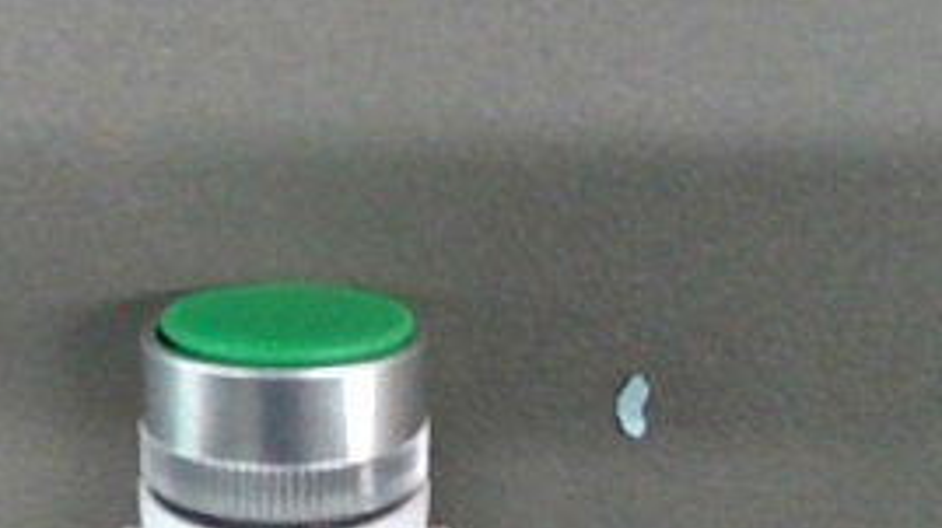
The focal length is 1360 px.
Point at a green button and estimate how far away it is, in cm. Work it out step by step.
Location: (274, 326)
Edge pixels: (159, 326), (414, 326)
Apparent size = 414 − 159 = 255 px
Real size ≈ 2.4 cm
Depth = focal length × real size / apparent size = 1360 × 2.4 / 255 = 12.8 cm
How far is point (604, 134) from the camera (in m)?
0.139
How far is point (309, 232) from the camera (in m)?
0.140
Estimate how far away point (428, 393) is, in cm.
14.4
